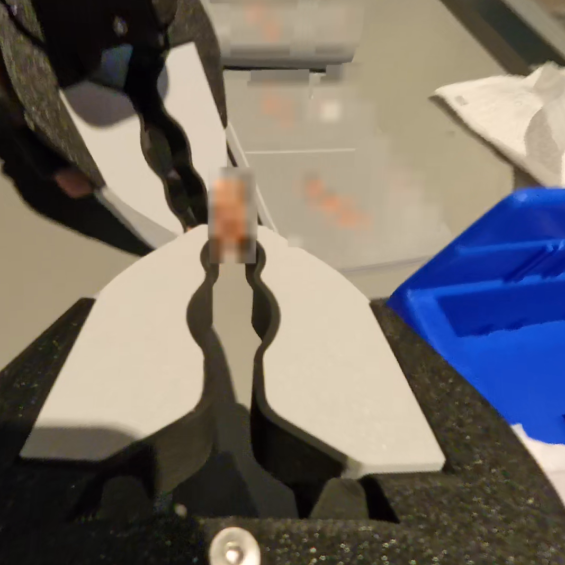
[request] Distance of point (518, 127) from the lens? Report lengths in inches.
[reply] 14.7
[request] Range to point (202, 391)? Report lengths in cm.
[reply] 7.4
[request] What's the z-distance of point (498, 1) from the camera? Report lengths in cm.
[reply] 59.6
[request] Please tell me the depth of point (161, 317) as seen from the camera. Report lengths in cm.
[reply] 8.8
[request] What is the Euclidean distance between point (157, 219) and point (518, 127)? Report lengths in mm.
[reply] 326
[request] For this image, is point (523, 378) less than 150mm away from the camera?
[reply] No
